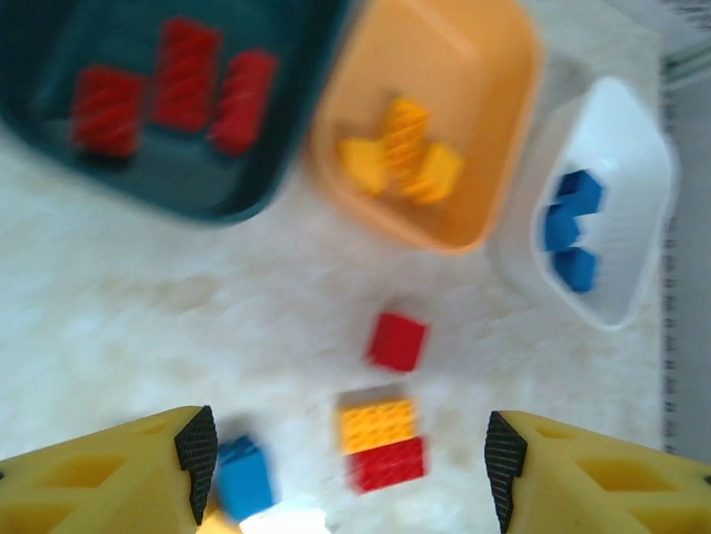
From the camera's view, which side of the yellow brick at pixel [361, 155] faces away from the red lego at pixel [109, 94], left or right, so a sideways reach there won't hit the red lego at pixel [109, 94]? right
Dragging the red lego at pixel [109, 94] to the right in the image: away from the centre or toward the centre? toward the centre
